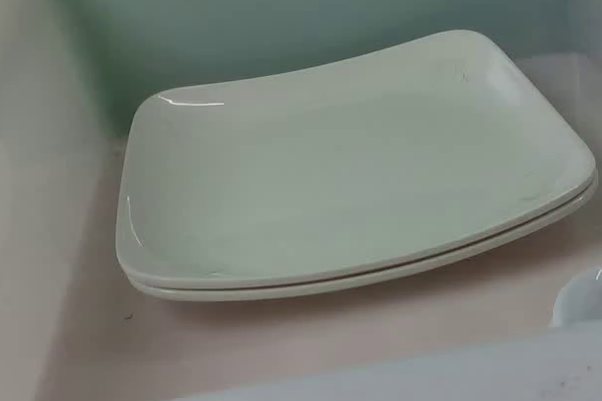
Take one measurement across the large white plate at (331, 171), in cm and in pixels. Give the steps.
Real size ≈ 22.6 cm
Opposite edges: (118, 212), (562, 119)
Size in the image = sqrt((562 - 118)^2 + (212 - 119)^2) = 454 px
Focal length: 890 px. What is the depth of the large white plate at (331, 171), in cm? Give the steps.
Depth = focal length * real size / size in the image = 890 * 22.6 / 454 = 44.3 cm
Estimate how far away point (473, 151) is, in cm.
47.4
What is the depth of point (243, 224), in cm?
45.0
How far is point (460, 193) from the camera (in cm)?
44.1
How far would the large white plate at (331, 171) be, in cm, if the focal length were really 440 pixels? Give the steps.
Depth = focal length * real size / size in the image = 440 * 22.6 / 454 = 21.9 cm
